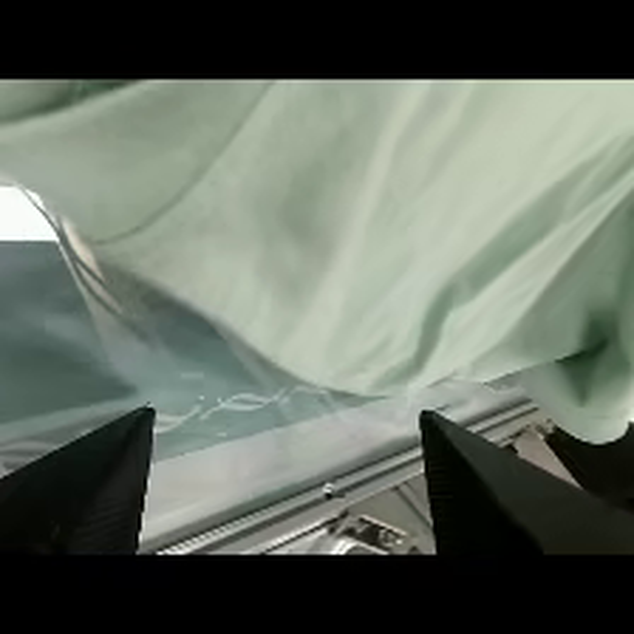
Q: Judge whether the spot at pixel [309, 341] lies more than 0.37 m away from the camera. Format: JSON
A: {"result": false}
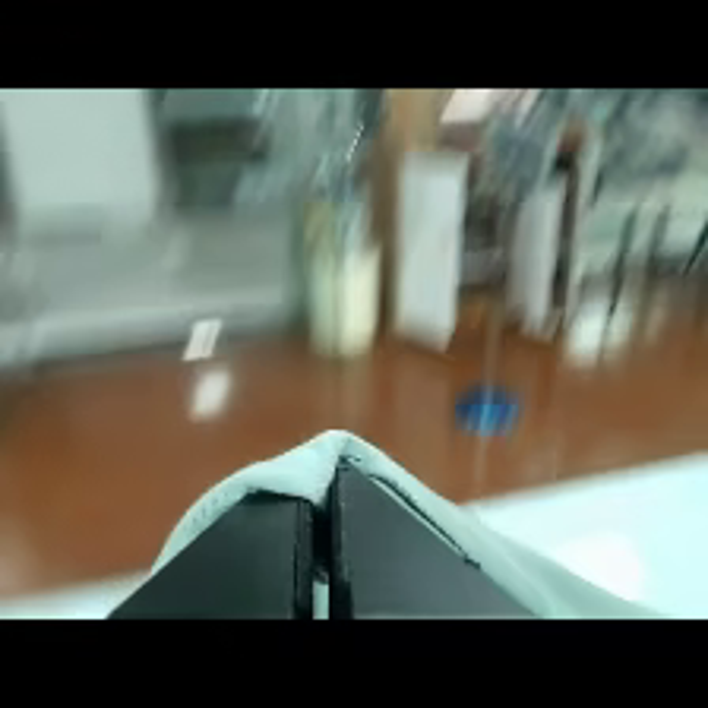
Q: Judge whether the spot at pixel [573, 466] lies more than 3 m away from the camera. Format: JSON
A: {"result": false}
